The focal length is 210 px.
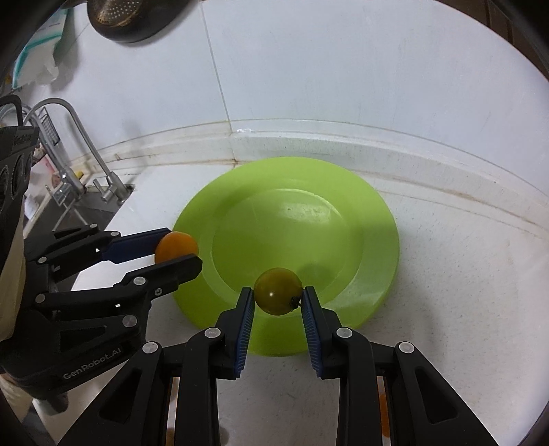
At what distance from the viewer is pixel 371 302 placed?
13.8cm

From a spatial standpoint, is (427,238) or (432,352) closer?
(432,352)

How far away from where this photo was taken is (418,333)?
131mm

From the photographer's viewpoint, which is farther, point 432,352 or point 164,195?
point 164,195

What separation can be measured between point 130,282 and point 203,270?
0.09m

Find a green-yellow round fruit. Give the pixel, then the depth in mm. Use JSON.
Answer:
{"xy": [278, 291], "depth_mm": 108}

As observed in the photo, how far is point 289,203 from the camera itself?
8.72 inches

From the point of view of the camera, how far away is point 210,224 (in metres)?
0.21

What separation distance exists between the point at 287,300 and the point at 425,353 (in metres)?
0.13

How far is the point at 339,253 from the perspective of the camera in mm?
178

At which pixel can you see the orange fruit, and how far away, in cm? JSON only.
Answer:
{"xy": [176, 245], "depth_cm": 13.7}

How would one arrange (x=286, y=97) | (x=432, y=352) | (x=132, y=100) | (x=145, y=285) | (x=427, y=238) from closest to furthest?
(x=145, y=285) < (x=432, y=352) < (x=427, y=238) < (x=286, y=97) < (x=132, y=100)

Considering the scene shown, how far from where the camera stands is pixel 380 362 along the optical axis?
60 mm

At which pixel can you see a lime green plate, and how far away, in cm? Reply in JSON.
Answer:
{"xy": [308, 191], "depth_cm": 22.6}

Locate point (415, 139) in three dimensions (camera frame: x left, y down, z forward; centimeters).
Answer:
(-16.5, -11.6, 19.6)

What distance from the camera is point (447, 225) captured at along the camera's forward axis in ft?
0.61

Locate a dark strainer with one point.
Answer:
(126, 17)

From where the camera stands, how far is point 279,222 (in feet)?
0.69

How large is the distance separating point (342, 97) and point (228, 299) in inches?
9.24

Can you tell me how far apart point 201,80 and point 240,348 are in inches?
11.45

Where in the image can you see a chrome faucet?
[98, 156]

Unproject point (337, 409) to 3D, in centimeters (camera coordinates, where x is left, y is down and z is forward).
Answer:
(-4.3, 12.4, 10.9)
